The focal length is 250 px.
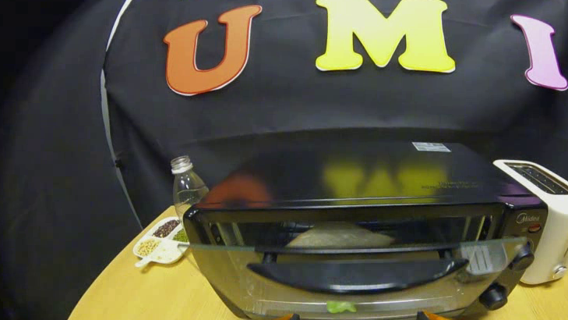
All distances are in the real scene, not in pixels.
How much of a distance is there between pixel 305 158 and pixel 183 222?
16.1 centimetres

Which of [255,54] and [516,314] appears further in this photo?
[255,54]

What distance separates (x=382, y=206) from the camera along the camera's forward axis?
15.6 centimetres

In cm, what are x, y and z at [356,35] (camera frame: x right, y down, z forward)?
(14.3, -36.1, 53.4)

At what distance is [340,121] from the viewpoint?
0.566 metres

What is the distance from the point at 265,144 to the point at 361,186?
1.457ft

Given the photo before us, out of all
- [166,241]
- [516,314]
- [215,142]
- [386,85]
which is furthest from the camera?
[215,142]

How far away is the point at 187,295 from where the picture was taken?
1.046 ft

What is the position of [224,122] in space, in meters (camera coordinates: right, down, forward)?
(-0.158, -0.115, 0.636)

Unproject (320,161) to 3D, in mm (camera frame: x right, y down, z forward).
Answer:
(41, 1, 279)

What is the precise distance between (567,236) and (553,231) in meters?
0.026

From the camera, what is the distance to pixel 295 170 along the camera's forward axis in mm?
259

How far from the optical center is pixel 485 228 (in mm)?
141

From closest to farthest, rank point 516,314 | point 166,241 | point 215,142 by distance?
point 516,314
point 166,241
point 215,142

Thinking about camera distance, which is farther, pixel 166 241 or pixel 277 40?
pixel 277 40

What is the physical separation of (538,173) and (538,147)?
33.3 cm

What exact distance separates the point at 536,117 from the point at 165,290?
0.946 metres

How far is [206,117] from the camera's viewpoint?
0.643 m

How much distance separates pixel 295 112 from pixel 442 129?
35.2cm

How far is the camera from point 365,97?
54.7 centimetres

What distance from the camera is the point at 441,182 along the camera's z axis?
0.177 meters

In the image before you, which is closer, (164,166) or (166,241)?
(166,241)

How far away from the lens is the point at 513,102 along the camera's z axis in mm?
421
